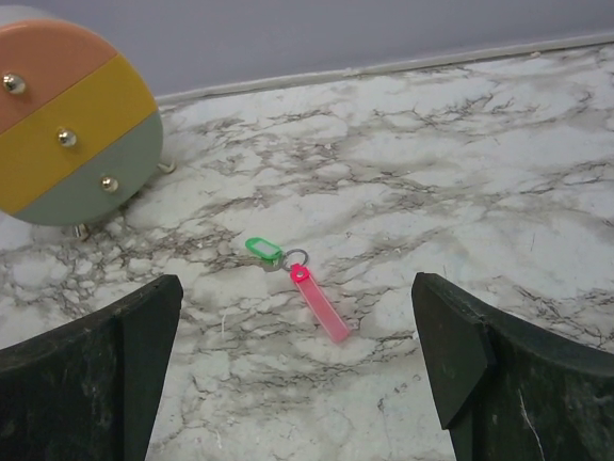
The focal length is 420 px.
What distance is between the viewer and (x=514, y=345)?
0.269ft

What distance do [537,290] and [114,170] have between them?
0.509 m

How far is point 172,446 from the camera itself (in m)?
0.369

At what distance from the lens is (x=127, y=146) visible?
0.549m

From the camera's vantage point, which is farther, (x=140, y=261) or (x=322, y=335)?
(x=140, y=261)

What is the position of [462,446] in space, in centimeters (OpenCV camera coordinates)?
(3.9, 5.4, 10.3)

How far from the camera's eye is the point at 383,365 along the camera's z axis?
0.352 metres

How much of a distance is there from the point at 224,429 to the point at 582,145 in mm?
444

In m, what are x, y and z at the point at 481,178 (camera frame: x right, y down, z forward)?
(0.184, -0.055, 0.437)

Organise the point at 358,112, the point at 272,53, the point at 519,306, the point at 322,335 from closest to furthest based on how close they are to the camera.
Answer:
the point at 519,306
the point at 322,335
the point at 358,112
the point at 272,53

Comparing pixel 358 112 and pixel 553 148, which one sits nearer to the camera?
pixel 553 148

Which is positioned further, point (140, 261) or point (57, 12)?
point (57, 12)

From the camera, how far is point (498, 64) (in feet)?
1.777

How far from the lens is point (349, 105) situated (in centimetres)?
58.8

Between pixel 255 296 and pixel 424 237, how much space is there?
0.183 m

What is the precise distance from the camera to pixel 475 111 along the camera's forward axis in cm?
50.2

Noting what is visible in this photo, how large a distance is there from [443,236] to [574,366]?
0.356m

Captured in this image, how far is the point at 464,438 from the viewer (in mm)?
101

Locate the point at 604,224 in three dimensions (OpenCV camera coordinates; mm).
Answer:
(265, -5, 364)

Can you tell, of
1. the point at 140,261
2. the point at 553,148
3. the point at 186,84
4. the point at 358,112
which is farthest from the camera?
the point at 186,84

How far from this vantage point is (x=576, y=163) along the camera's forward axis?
41.2 centimetres

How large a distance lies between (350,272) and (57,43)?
1.304 ft

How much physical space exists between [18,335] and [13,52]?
0.326 meters
